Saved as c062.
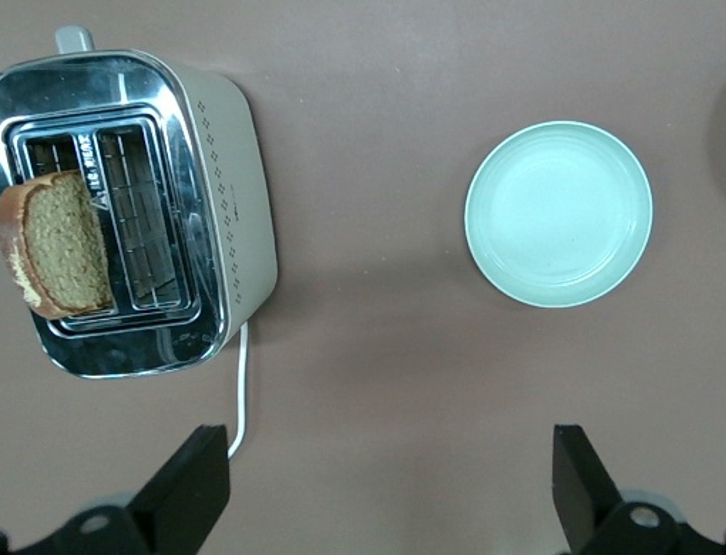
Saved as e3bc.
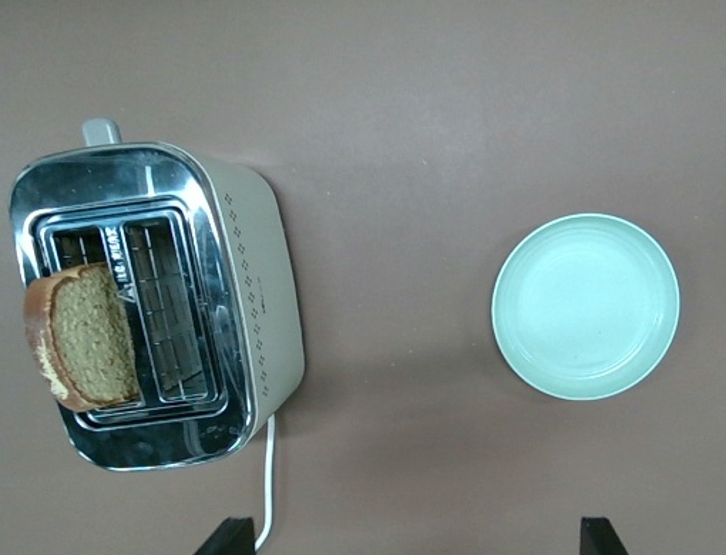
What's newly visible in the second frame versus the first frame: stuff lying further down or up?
Up
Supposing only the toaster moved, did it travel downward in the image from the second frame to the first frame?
No
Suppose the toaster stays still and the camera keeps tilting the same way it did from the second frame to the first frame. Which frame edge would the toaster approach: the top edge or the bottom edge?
The top edge
